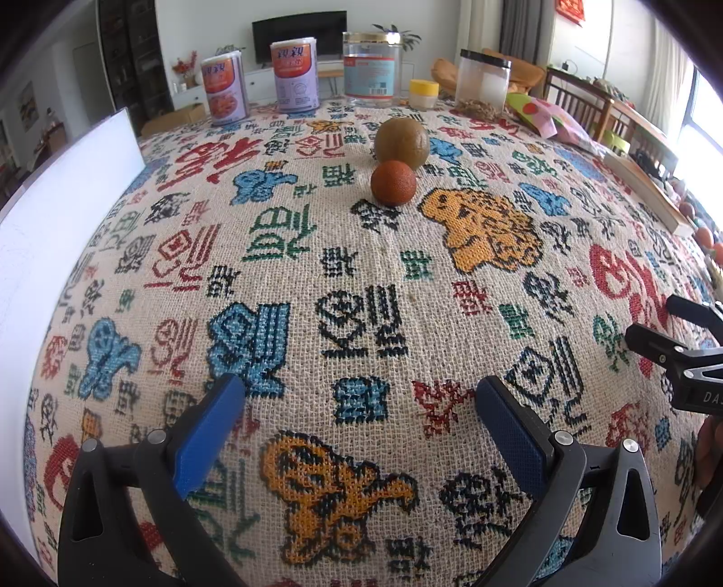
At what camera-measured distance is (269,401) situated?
4.23 inches

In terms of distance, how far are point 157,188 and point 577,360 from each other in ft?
1.245

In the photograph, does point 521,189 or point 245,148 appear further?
point 245,148

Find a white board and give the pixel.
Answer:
(59, 217)

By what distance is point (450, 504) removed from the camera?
81 mm

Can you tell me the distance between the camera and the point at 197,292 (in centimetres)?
14.2

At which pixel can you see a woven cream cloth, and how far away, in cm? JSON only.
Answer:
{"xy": [398, 253], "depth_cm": 15.7}

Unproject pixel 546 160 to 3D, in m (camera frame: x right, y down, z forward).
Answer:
(0.246, -0.181, 0.269)

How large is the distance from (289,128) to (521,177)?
0.272 m

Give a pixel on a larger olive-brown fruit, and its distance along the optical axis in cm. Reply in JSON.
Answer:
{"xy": [401, 142], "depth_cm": 19.1}

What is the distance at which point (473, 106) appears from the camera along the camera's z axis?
0.332 meters

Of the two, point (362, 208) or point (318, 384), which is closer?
point (318, 384)

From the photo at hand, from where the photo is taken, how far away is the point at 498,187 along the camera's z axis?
20.5 cm

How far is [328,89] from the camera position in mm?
1951

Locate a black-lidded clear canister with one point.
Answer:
(482,81)

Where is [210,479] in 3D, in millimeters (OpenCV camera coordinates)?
(-60, 74, 85)

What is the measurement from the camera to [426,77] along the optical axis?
1.927 m

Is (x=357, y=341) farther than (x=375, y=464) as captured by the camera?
Yes

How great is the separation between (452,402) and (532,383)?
43 mm

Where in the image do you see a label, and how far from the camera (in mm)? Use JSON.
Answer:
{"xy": [372, 68], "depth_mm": 291}

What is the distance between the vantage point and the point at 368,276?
0.480 ft

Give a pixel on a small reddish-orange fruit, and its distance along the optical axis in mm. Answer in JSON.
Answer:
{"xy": [393, 183], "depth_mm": 167}
